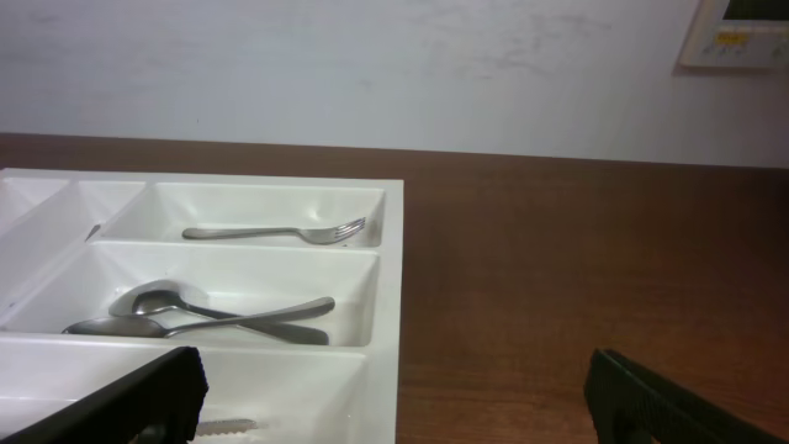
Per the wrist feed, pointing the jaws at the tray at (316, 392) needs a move down.
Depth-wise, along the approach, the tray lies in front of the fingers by 111 mm.
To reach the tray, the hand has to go left.
